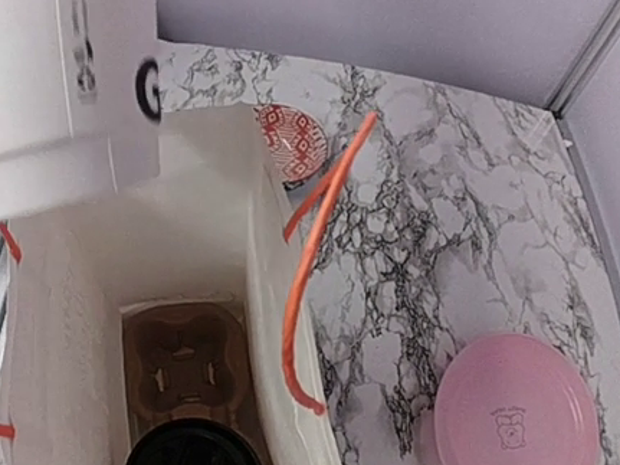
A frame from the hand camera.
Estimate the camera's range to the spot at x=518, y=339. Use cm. 48.2 cm.
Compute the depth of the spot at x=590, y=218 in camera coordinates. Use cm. 64.5 cm.
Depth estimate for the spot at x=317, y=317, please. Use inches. 19.0 in.
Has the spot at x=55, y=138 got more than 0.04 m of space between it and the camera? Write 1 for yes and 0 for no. 1
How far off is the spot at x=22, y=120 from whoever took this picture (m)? 0.102 m.
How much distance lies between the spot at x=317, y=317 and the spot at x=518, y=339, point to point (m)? 0.214 m.
